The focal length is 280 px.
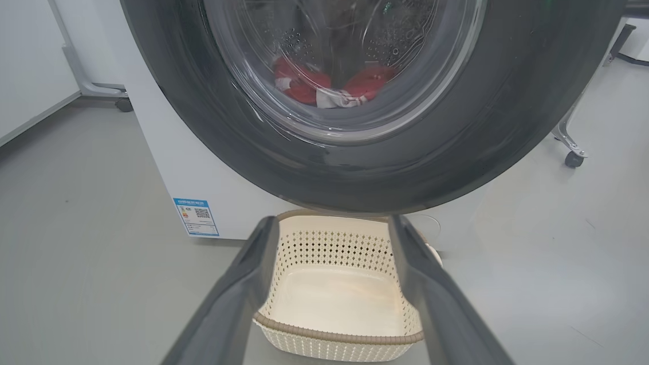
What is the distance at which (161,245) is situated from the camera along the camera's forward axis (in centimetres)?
60.0

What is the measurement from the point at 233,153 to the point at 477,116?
1.066 feet

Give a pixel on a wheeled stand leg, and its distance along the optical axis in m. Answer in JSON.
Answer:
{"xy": [573, 156], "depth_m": 0.922}

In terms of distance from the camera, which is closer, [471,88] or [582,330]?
[471,88]

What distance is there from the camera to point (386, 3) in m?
0.366

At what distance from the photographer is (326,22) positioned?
0.402m

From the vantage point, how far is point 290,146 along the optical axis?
393 millimetres

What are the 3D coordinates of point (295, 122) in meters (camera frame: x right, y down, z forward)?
(-0.040, -0.085, 0.405)

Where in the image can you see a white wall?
(8, 58)

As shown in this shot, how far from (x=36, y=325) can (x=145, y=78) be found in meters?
0.467

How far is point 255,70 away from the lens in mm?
403

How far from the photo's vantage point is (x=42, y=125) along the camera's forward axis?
3.141ft

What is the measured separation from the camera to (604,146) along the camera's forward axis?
3.509ft

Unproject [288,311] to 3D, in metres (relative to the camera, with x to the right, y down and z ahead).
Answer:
(-0.064, 0.233, 0.495)

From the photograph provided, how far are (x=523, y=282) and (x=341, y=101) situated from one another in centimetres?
53.8

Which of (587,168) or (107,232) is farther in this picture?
(587,168)

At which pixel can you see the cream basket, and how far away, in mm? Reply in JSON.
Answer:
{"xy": [334, 294], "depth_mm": 528}

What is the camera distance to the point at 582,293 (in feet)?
1.817

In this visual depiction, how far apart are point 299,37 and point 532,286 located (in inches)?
25.95

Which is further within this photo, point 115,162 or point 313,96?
point 115,162
